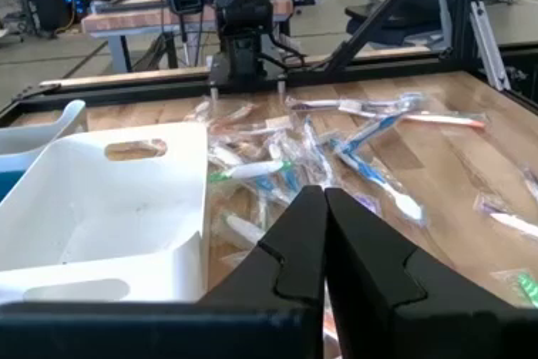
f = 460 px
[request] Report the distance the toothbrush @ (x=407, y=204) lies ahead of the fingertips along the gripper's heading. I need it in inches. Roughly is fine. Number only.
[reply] 10
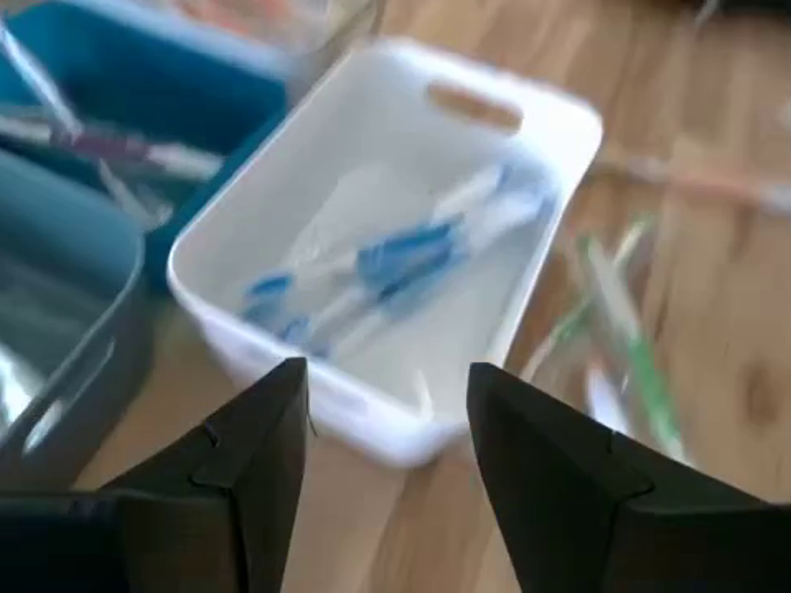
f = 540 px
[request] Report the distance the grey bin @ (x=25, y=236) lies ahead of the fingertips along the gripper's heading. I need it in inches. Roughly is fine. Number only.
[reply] 7
